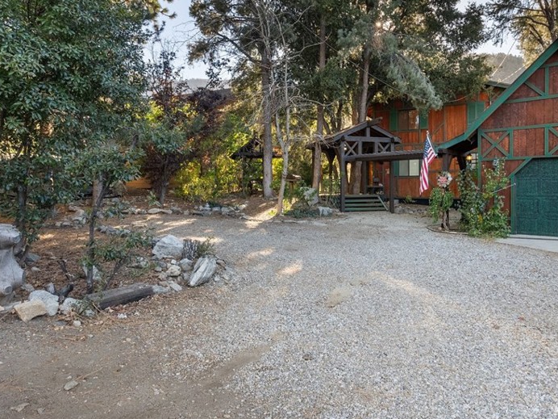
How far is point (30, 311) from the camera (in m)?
3.795
